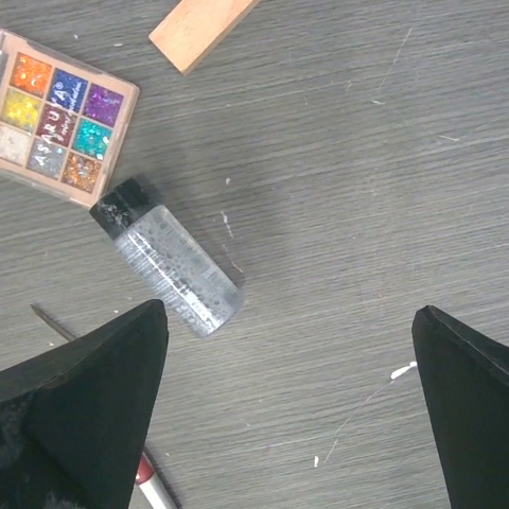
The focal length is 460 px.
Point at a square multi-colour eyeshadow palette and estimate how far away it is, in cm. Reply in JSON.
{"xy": [54, 106], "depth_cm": 24.1}
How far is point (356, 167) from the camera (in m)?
0.27
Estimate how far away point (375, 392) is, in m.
0.30
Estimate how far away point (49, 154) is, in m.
0.25
